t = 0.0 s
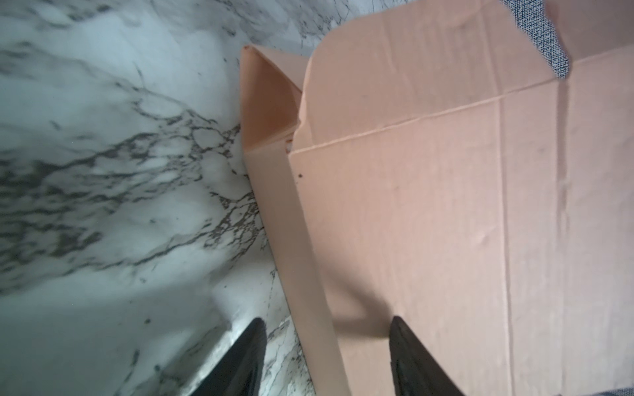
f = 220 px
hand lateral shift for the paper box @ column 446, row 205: Right 1.8 inches
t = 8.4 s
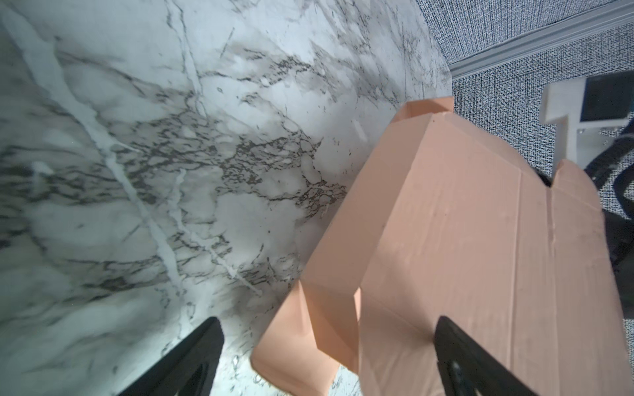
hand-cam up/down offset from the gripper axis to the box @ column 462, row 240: Up 0.6 inches
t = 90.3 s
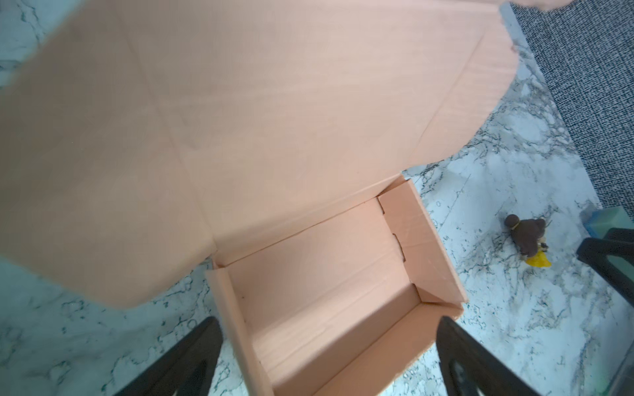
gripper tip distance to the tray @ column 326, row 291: 3.0 inches
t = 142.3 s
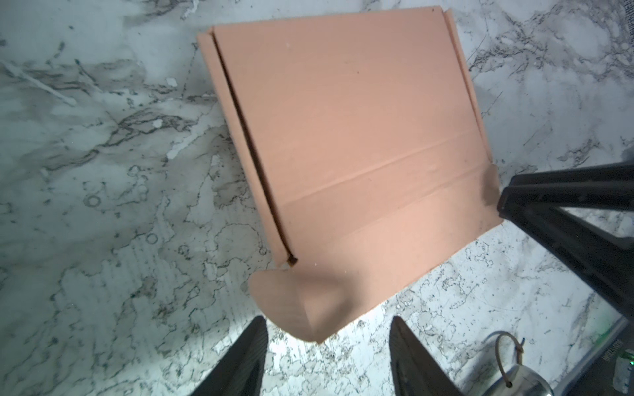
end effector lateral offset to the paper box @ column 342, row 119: Right 0.3 inches
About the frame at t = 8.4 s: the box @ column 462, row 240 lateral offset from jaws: Right 3.0 inches
